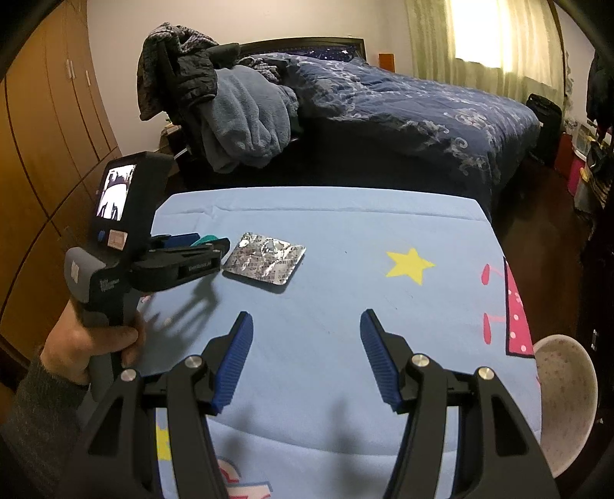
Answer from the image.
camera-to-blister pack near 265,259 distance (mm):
242
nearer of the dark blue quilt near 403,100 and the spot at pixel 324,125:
dark blue quilt near 403,100
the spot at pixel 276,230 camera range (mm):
290
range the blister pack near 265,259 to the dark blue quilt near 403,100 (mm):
634
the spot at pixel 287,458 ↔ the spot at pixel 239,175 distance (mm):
770
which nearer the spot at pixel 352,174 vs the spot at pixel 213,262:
spot at pixel 213,262
